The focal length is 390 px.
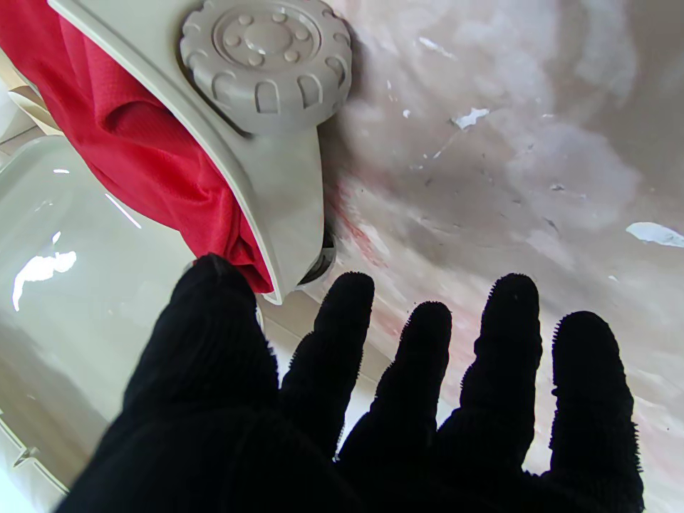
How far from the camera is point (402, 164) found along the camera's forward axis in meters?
0.177

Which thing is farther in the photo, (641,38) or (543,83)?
(543,83)

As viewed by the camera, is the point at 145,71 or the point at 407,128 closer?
the point at 145,71

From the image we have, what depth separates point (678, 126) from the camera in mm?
96

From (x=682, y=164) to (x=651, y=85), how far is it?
2.4 centimetres

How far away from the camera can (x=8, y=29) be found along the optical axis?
8.47 inches

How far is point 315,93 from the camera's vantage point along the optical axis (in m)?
0.130

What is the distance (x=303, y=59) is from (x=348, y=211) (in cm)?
11.6

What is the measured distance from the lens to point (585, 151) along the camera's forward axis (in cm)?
11.7

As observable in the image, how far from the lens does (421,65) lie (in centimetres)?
13.4

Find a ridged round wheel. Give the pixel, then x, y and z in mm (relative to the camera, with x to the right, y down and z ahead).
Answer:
[267,65], at (-25, -63, 129)

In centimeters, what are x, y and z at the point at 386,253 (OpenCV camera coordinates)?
(2.8, -0.2, 24.4)

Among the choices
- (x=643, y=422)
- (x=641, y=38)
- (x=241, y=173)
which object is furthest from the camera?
(x=643, y=422)

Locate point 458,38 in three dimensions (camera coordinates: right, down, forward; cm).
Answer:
(3.5, -6.6, 11.8)

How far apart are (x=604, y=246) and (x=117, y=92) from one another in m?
0.187

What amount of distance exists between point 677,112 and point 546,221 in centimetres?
5.6

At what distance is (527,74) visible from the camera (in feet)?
0.368

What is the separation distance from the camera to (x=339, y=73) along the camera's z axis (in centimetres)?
13.4
